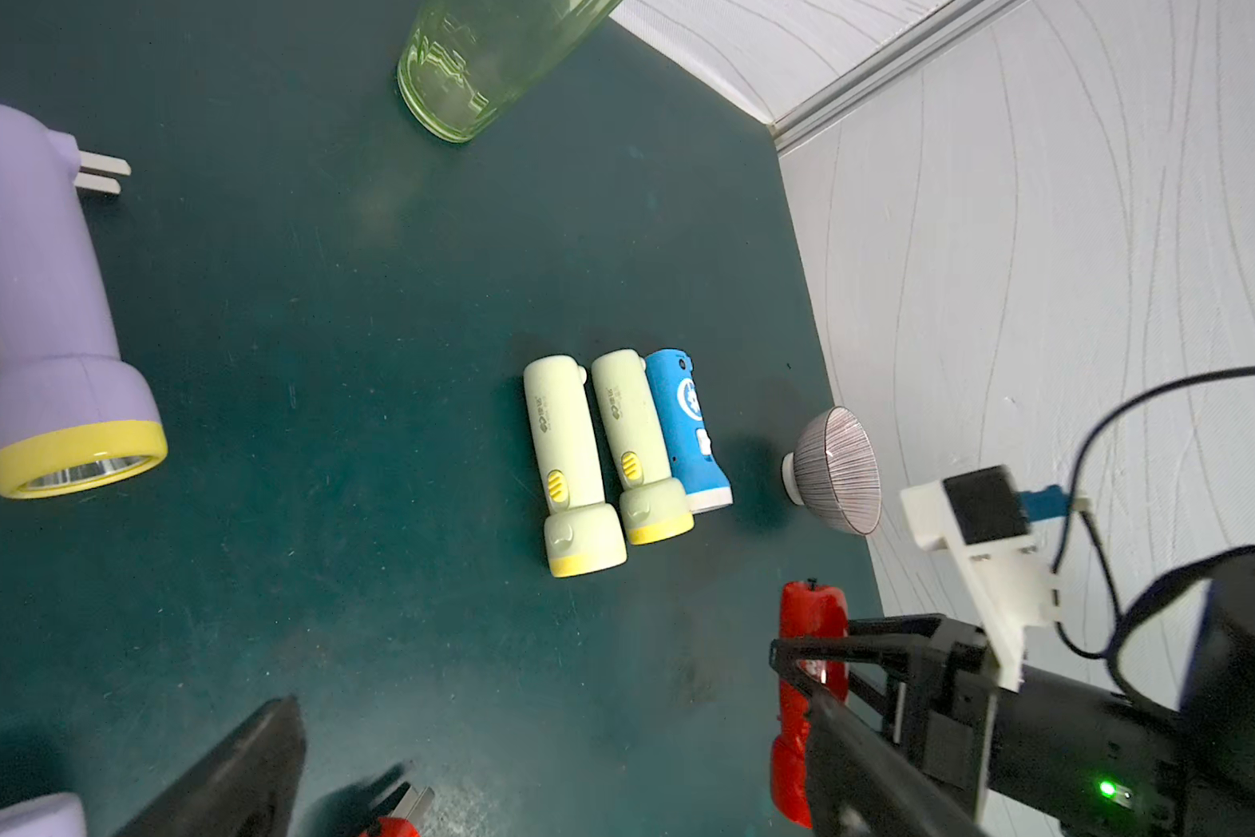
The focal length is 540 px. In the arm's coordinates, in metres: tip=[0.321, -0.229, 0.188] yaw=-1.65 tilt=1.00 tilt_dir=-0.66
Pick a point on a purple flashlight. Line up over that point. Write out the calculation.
Purple flashlight: at (65, 414)
Spot straight below the gripper: (282, 668)
Error right in the picture ≈ -0.084 m
Error up in the picture ≈ 0.074 m
Picture right, in the arm's axes = (cos(yaw), sin(yaw)) = (cos(-1.65), sin(-1.65)) = (-0.079, -0.997)
Picture up, in the arm's axes = (-sin(yaw), cos(yaw)) = (0.997, -0.079)
Move = error right × picture right + error up × picture up = -0.084 × (-0.079, -0.997) + 0.074 × (0.997, -0.079) = (0.080, 0.078) m
Target = tip + move = (0.321, -0.229) + (0.080, 0.078) = (0.401, -0.151) m
Length of the move = √(0.080² + 0.078²) = 0.112 m
Lined up before moving (within 0.02 m)? 0.112 ≥ 0.02, so no
